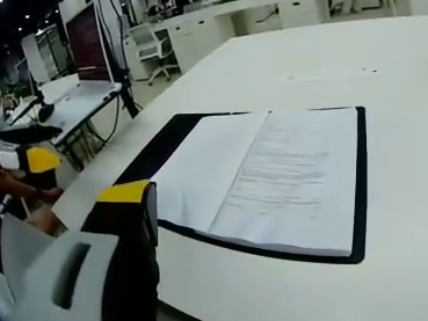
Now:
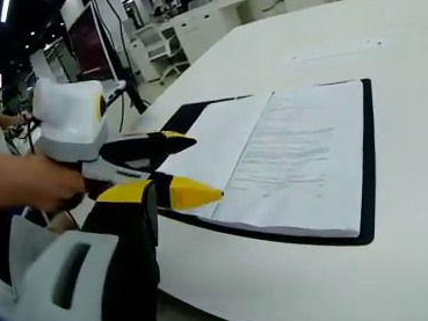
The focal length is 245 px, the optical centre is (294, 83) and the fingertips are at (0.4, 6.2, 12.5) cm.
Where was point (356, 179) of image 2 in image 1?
[349, 203]
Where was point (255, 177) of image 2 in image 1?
[252, 196]
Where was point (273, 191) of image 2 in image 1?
[269, 210]
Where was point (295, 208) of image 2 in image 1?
[291, 228]
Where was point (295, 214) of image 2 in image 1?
[290, 234]
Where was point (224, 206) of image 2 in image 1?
[221, 222]
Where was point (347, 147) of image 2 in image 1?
[341, 172]
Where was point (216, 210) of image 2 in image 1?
[213, 224]
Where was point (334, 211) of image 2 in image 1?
[327, 232]
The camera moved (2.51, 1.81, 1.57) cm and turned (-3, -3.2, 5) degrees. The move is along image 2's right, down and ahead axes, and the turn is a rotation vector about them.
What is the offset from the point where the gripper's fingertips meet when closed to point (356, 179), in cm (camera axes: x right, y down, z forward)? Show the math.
In image 1: (349, 203)
Lens distortion: too large to triangulate
Estimated depth ≈ 26.8 cm
Right of the camera ≈ 7.4 cm
Down from the camera ≈ 11.4 cm
From the fingertips = (right, down, depth) − fingertips = (7.4, 11.4, 26.8) − (0.4, 6.2, 12.5) = (7.0, 5.2, 14.3) cm
Between the fingers? no
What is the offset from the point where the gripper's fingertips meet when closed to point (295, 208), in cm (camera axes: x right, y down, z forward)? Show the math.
In image 1: (291, 228)
Lens distortion: too large to triangulate
Estimated depth ≈ 25.5 cm
Right of the camera ≈ 0.2 cm
Down from the camera ≈ 14.4 cm
From the fingertips = (right, down, depth) − fingertips = (0.2, 14.4, 25.5) − (0.4, 6.2, 12.5) = (-0.2, 8.2, 13.0) cm
Between the fingers? no
